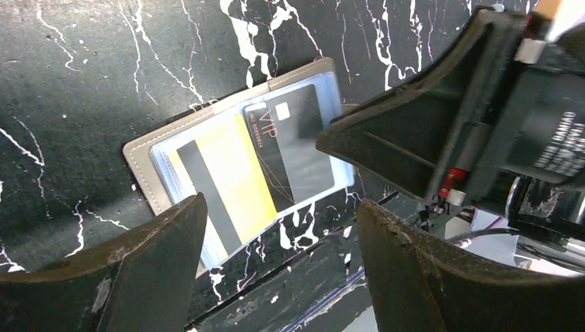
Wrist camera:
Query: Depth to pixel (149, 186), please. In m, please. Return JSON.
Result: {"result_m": 0.196}
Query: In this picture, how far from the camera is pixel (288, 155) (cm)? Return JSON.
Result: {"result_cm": 24.6}
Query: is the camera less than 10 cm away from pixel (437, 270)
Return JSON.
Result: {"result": true}
